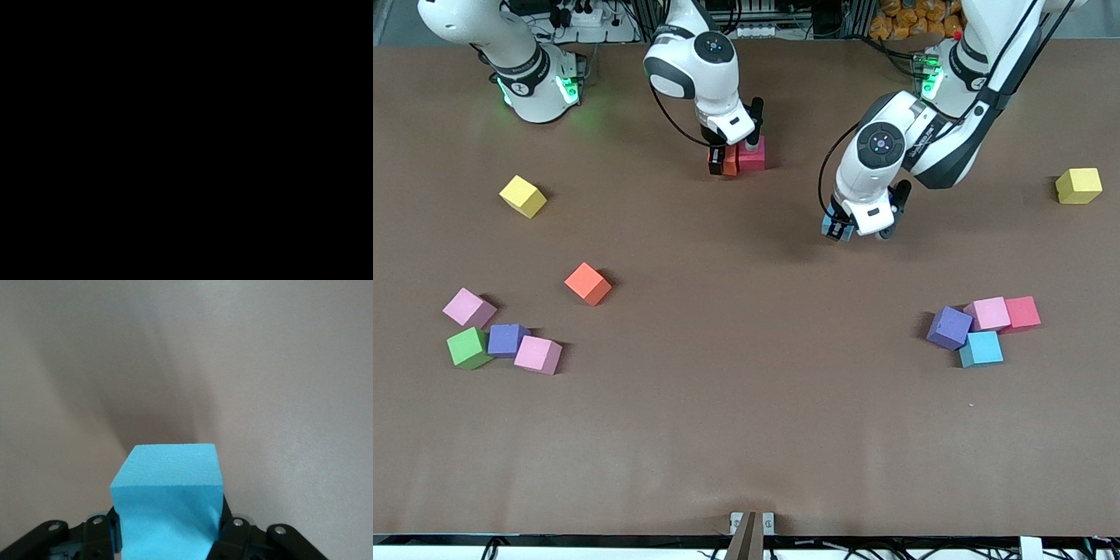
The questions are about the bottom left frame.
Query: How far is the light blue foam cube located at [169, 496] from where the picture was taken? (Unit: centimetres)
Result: 11.6 cm.
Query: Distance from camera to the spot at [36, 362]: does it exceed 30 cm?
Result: Nope.
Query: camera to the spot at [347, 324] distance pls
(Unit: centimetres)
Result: 17.3 cm.
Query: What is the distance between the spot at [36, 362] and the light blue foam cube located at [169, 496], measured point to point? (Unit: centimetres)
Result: 19.3 cm.
